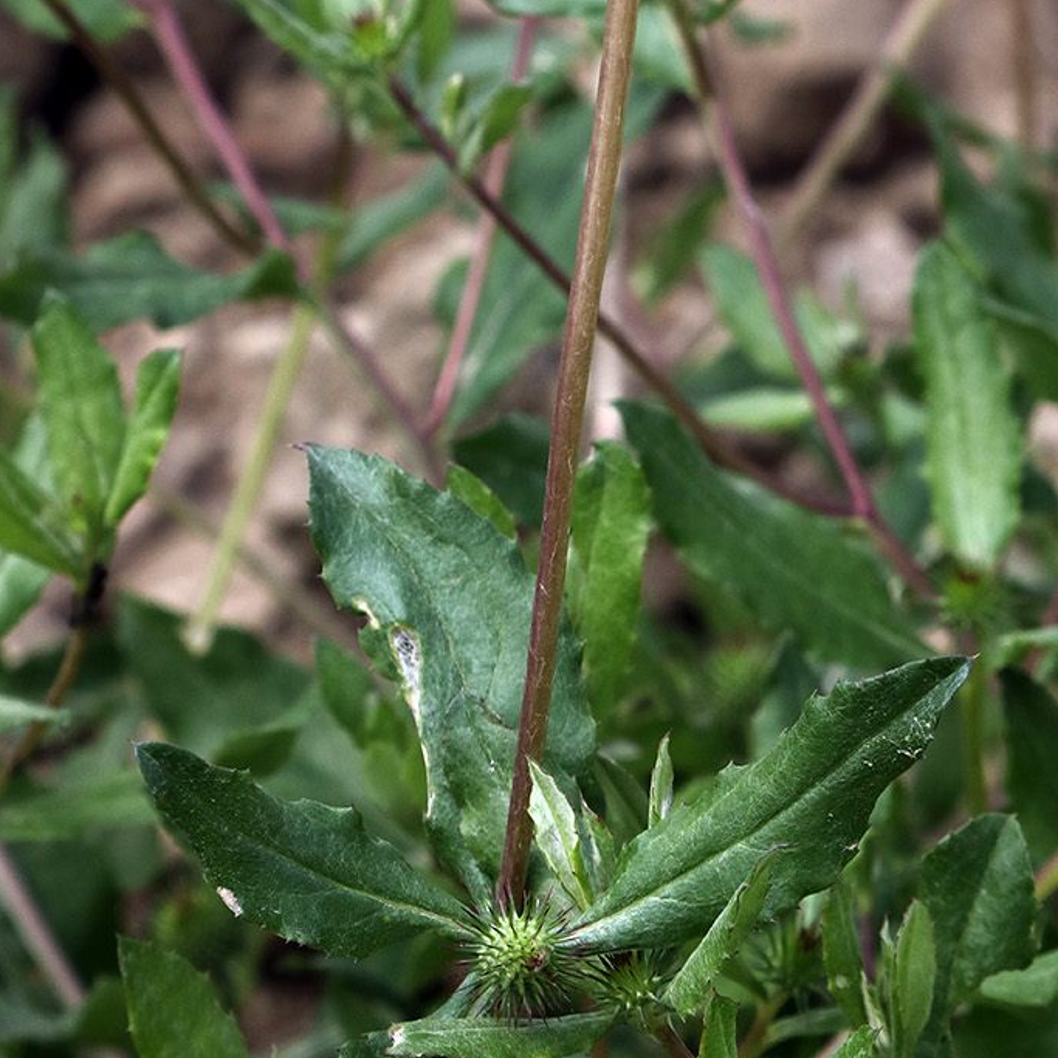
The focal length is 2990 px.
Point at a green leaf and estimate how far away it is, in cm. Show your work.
Pixel: (445, 640)
Endpoints: (366, 457), (498, 862)
Apparent size = √((498 − 366)² + (862 − 457)²) = 426 px
Real size ≈ 4.6 cm
Distance = focal length × real size / apparent size = 2990 × 4.6 / 426 = 32.3 cm
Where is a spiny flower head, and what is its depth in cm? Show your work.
Pixel: (525, 961)
Endpoints: (471, 927), (577, 998)
Apparent size = √((577 − 471)² + (998 − 927)²) = 128 px
Real size ≈ 1.3 cm
Distance = focal length × real size / apparent size = 2990 × 1.3 / 128 = 30.4 cm
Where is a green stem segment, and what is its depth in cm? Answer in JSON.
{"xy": [586, 282], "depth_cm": 29.2}
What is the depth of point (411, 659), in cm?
32.1
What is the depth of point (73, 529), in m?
0.373
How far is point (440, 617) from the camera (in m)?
0.325
